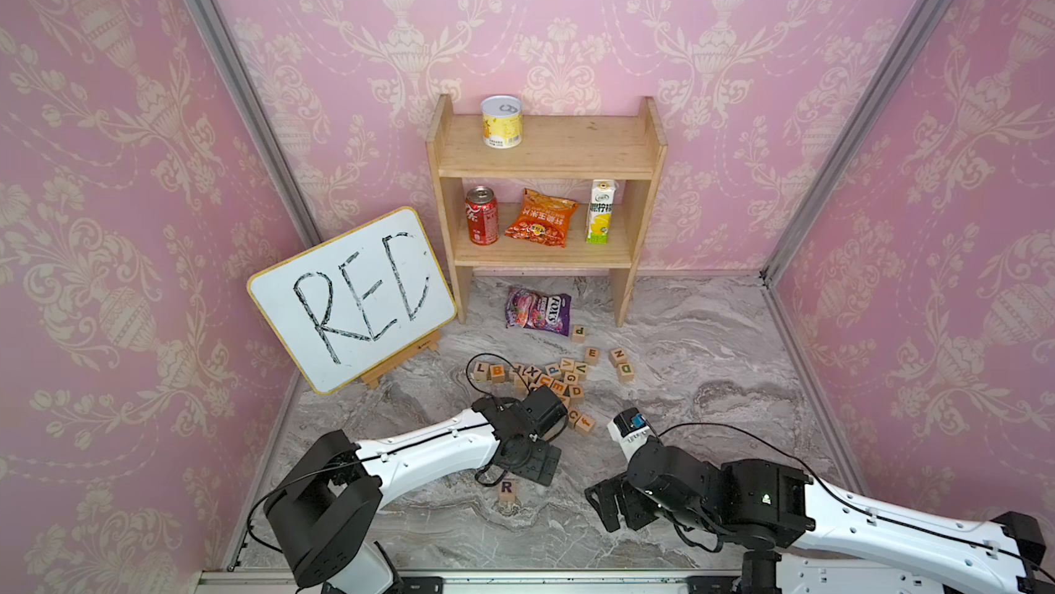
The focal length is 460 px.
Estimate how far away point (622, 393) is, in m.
1.007
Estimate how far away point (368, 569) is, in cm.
58.2
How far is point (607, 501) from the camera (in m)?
0.612
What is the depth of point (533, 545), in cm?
81.2
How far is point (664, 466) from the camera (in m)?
0.499
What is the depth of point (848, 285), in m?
0.982
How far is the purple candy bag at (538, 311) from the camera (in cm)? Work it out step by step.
Real size ≈ 16.4 cm
Endpoints: (506, 307), (571, 315)
Size in the image = sqrt((571 - 506)^2 + (315 - 307)^2) = 65 px
Depth = focal length * real size / size in the image = 460 * 16.4 / 65 = 116.1 cm
